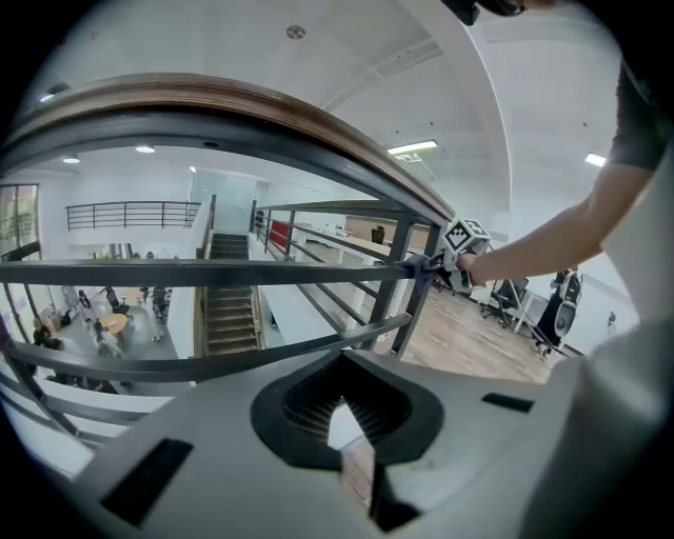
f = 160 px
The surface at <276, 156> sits 0.2 meters from the camera.
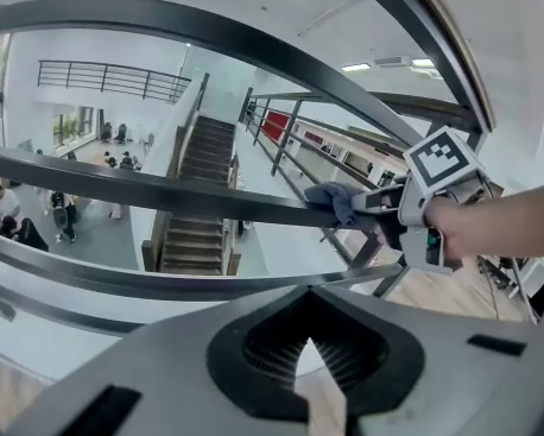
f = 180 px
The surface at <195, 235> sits 3.9 meters from the camera.
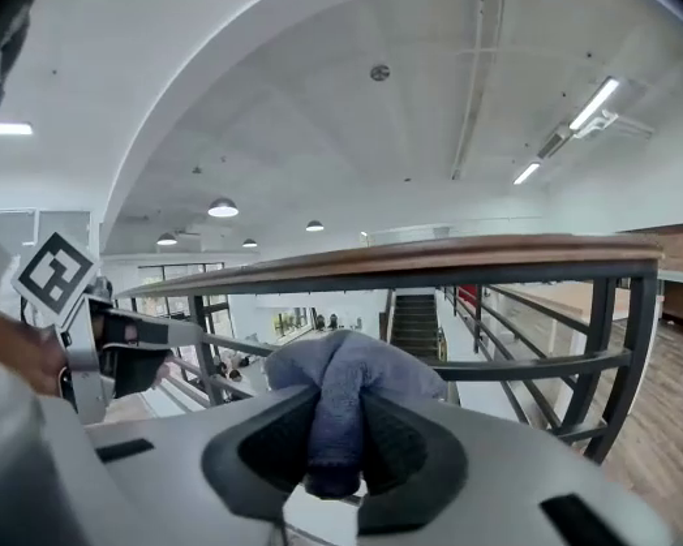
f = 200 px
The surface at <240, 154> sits 3.6 meters from the camera.
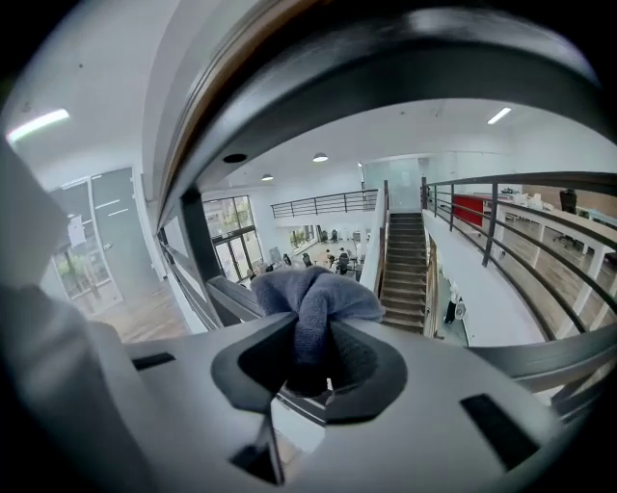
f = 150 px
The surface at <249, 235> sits 7.8 meters from the camera.
